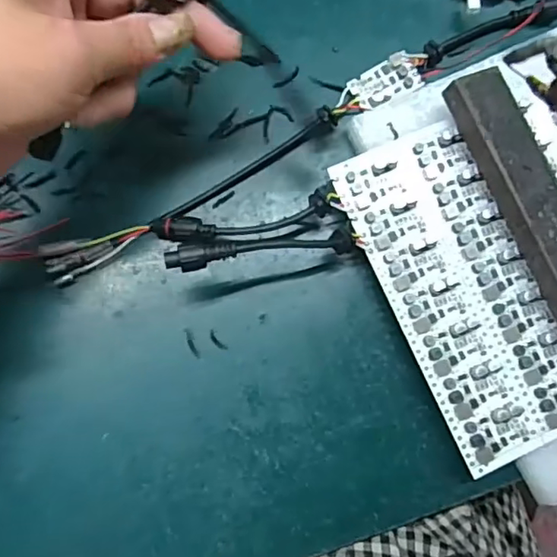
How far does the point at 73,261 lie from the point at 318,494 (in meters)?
0.175

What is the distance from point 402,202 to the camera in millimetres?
297

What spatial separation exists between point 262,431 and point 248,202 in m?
0.124

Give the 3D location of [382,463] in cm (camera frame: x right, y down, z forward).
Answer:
(5.5, 9.7, 29.6)

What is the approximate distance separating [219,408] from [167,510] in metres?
0.056

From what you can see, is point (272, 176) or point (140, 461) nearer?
point (140, 461)

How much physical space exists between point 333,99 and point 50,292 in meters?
0.188

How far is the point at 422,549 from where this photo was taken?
0.316 metres

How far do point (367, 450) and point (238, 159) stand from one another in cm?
17.4

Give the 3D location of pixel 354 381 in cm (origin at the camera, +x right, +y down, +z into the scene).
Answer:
(4.1, 5.5, 30.3)

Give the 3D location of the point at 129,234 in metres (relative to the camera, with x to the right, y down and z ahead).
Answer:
(-0.080, -0.024, 0.304)

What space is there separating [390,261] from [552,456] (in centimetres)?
12.9

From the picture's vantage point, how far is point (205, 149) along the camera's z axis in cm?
32.0

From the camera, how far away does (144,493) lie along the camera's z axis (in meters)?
0.286

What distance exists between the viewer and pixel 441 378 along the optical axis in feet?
0.937

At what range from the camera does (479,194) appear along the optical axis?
0.984ft

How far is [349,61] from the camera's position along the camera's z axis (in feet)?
1.069

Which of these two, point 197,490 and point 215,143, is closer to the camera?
point 197,490

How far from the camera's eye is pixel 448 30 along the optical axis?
327mm

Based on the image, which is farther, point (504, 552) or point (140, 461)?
point (504, 552)

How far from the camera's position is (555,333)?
289 millimetres
